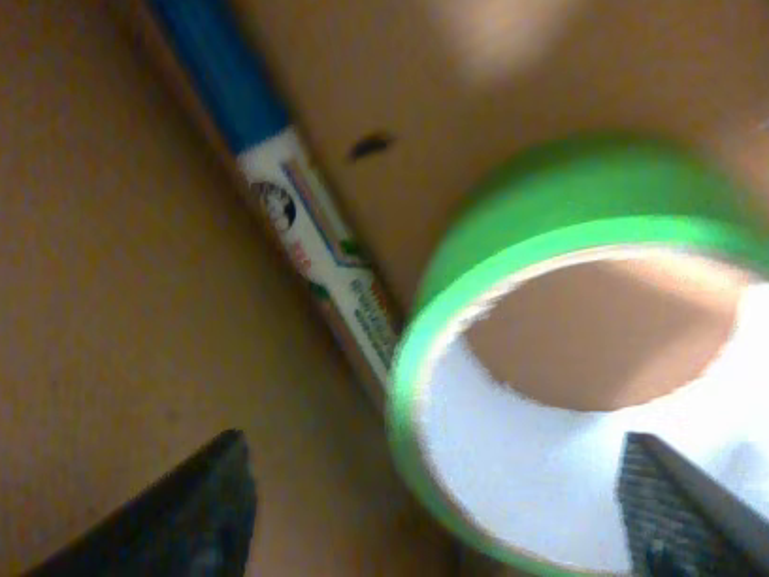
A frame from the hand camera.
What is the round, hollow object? It is a roll of tape.
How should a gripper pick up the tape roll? Grip its rim gently, one finger inside
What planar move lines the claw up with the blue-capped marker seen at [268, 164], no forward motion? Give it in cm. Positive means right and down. (-4.1, -2.7)
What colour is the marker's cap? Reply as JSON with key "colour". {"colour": "blue"}
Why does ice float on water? Ice floats because it is less dense than liquid water.
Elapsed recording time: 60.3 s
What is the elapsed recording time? 60.3 seconds
